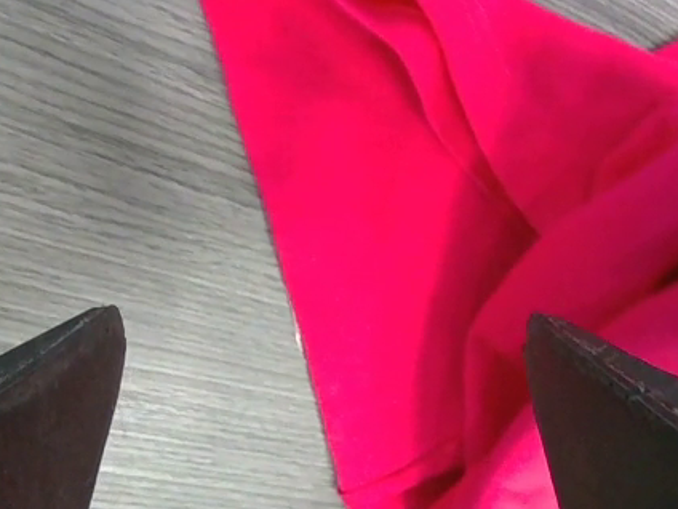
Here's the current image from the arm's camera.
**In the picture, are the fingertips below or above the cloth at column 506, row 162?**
below

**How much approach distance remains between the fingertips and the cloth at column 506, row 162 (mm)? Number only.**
76

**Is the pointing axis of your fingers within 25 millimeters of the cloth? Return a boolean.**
false

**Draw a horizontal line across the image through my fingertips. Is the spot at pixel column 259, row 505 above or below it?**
below

